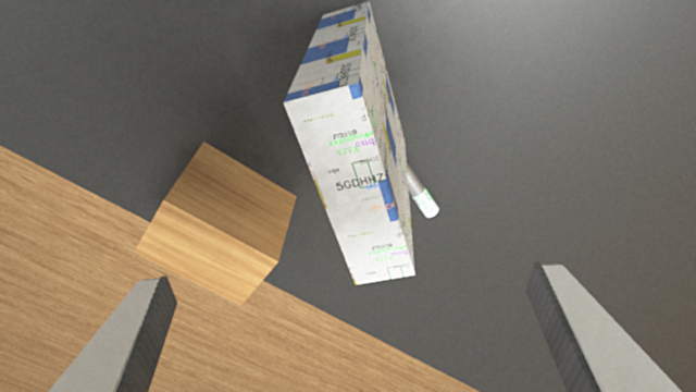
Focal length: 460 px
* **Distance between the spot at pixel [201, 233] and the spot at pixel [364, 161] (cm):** 13.6
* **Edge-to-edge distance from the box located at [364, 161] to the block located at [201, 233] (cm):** 6.2
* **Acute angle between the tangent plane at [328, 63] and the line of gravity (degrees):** 0
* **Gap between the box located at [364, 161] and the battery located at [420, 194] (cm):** 1.3
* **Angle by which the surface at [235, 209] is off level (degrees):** 90
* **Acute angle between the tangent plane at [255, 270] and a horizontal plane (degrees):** 0
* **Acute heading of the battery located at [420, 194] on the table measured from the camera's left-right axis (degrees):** 56
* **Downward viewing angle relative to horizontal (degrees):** 55
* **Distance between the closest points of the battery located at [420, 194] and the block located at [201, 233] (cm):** 7.2
